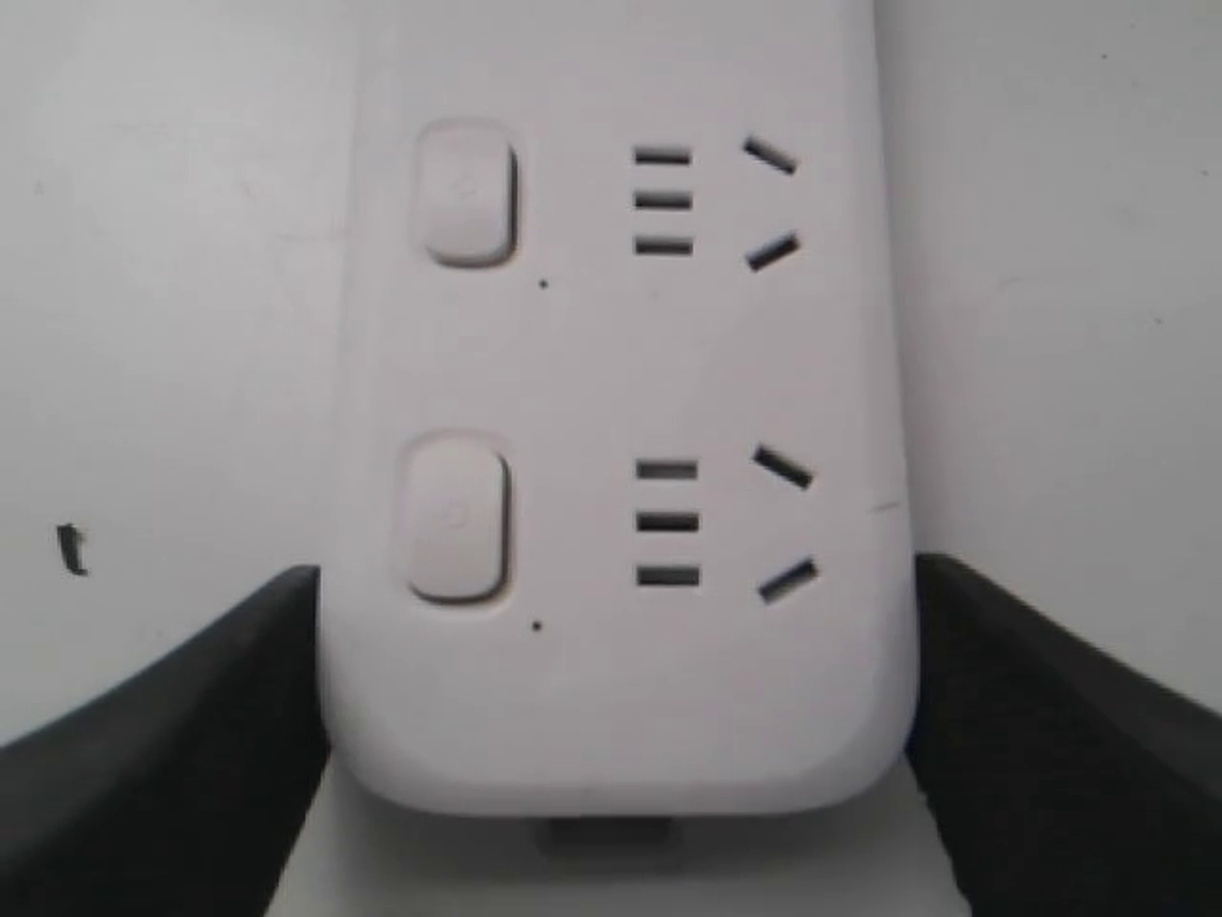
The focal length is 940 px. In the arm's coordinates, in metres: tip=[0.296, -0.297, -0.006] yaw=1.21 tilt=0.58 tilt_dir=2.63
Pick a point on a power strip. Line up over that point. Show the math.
Power strip: at (611, 383)
Going straight down, the gripper lands at: (620, 666)
Gap right in the picture ~ -0.003 m
Gap up in the picture ~ 0.032 m
Picture right, in the arm's axes = (cos(yaw), sin(yaw)) = (cos(1.21), sin(1.21)) = (0.353, 0.936)
Picture up, in the arm's axes = (-sin(yaw), cos(yaw)) = (-0.936, 0.353)
Move = gap right * picture right + gap up * picture up = -0.003 * (0.353, 0.936) + 0.032 * (-0.936, 0.353) = (-0.031, 0.008) m
Goal = tip + move = (0.296, -0.297) + (-0.031, 0.008) = (0.265, -0.289) m
Length of the move = sqrt((-0.031)**2 + 0.008**2) = 0.032 m
Lined up already (within 0.02 m)? 0.032 >= 0.02, so no
